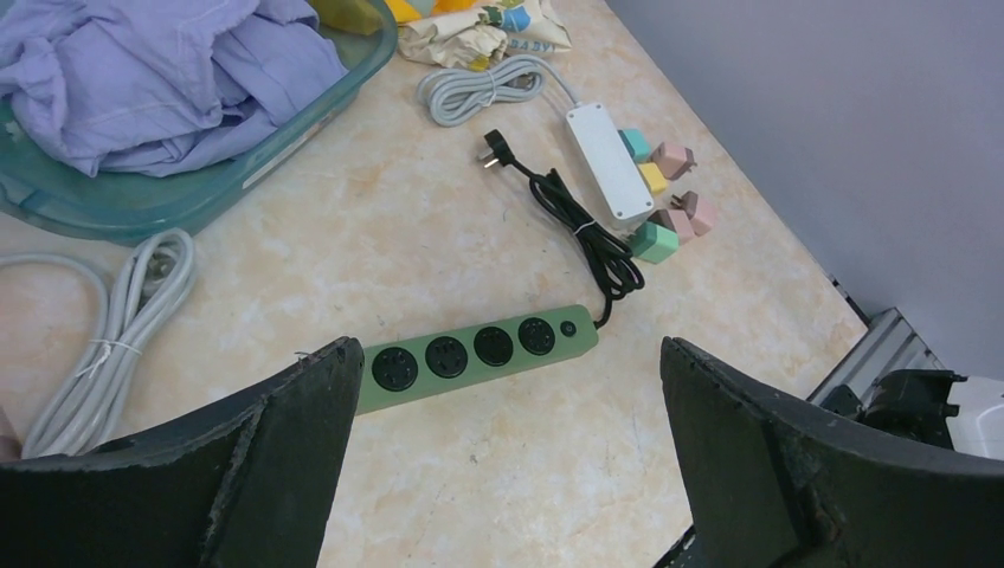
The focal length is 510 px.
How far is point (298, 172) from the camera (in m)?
0.490
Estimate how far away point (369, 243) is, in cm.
48.4
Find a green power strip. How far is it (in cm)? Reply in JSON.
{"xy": [419, 367], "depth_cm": 41.9}
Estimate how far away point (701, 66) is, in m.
0.826
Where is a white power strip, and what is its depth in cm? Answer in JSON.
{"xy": [591, 123], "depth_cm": 62.4}
